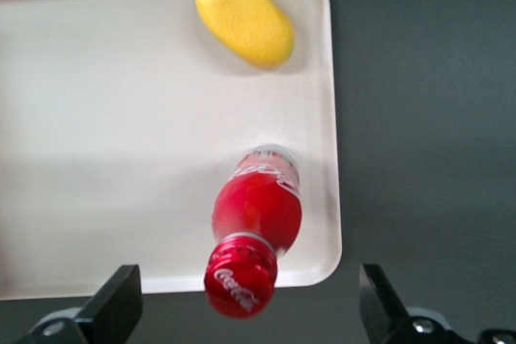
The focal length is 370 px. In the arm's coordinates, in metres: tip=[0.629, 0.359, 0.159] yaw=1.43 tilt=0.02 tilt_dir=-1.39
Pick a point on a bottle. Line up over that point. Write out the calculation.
Bottle: pixel (258, 210)
Where the gripper would land: (246, 271)
Gap right in the picture ≈ 0.003 m
Gap up in the picture ≈ 0.015 m
Picture right, in the arm's axes = (cos(yaw), sin(yaw)) = (cos(1.43), sin(1.43)) = (0.140, 0.990)
Picture up, in the arm's axes = (-sin(yaw), cos(yaw)) = (-0.990, 0.140)
Move = gap right · picture right + gap up · picture up = 0.003 · (0.140, 0.990) + 0.015 · (-0.990, 0.140) = (-0.014, 0.005) m
Target = tip + move = (0.629, 0.359) + (-0.014, 0.005) = (0.615, 0.364) m
Length of the move = √((-0.014)² + 0.005²) = 0.015 m
Lined up to begin with (within 0.02 m)? 0.015 < 0.02, so yes
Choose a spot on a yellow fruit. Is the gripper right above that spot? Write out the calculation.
Yellow fruit: pixel (237, 12)
Where the gripper would land: (246, 271)
Gap right in the picture ≈ -0.014 m
Gap up in the picture ≈ 0.130 m
Picture right, in the arm's axes = (cos(yaw), sin(yaw)) = (cos(1.43), sin(1.43)) = (0.140, 0.990)
Picture up, in the arm's axes = (-sin(yaw), cos(yaw)) = (-0.990, 0.140)
Move = gap right · picture right + gap up · picture up = -0.014 · (0.140, 0.990) + 0.130 · (-0.990, 0.140) = (-0.131, 0.004) m
Target = tip + move = (0.629, 0.359) + (-0.131, 0.004) = (0.498, 0.363) m
Length of the move = √((-0.131)² + 0.004²) = 0.131 m
Lined up (within 0.02 m)? 0.131 ≥ 0.02, so no
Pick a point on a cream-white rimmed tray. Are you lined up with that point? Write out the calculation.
Cream-white rimmed tray: pixel (112, 118)
Where the gripper would land: (246, 271)
Gap right in the picture ≈ -0.128 m
Gap up in the picture ≈ 0.056 m
Picture right, in the arm's axes = (cos(yaw), sin(yaw)) = (cos(1.43), sin(1.43)) = (0.140, 0.990)
Picture up, in the arm's axes = (-sin(yaw), cos(yaw)) = (-0.990, 0.140)
Move = gap right · picture right + gap up · picture up = -0.128 · (0.140, 0.990) + 0.056 · (-0.990, 0.140) = (-0.073, -0.119) m
Target = tip + move = (0.629, 0.359) + (-0.073, -0.119) = (0.556, 0.240) m
Length of the move = √((-0.073)² + (-0.119)²) = 0.140 m
Lined up (within 0.02 m)? 0.140 ≥ 0.02, so no
